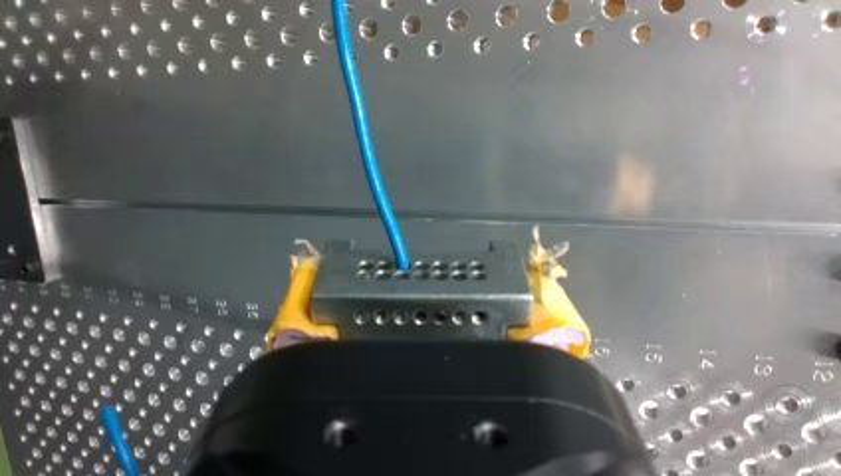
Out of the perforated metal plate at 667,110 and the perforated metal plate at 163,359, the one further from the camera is the perforated metal plate at 163,359.
